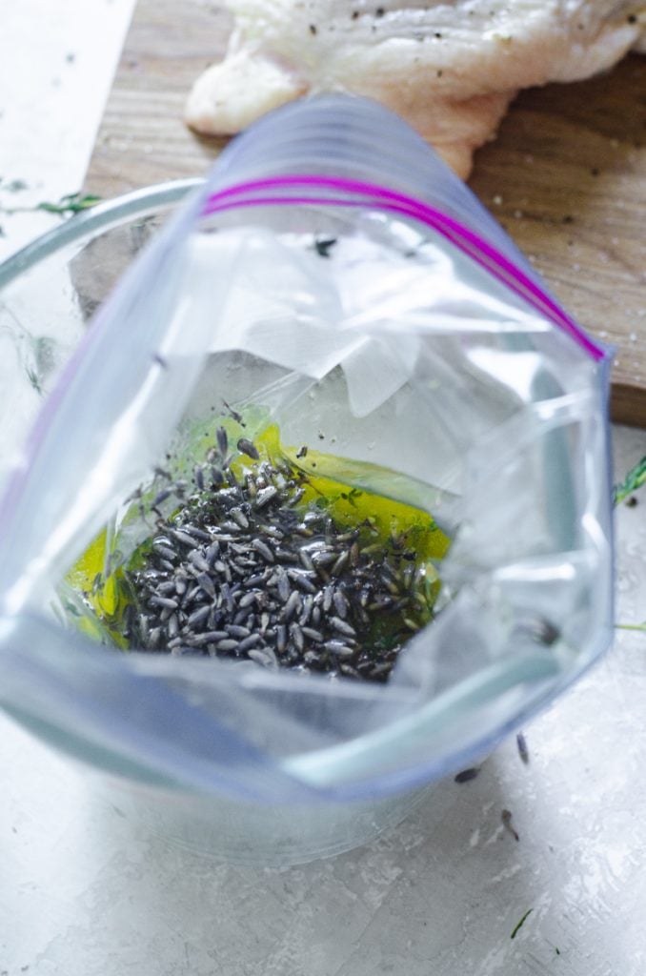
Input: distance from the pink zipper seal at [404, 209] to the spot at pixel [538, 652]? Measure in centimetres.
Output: about 10.7 centimetres
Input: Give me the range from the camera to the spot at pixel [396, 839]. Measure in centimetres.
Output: about 49.2 centimetres
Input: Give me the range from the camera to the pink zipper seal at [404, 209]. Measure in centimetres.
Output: about 42.5 centimetres
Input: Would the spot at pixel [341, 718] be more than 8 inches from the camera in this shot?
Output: yes
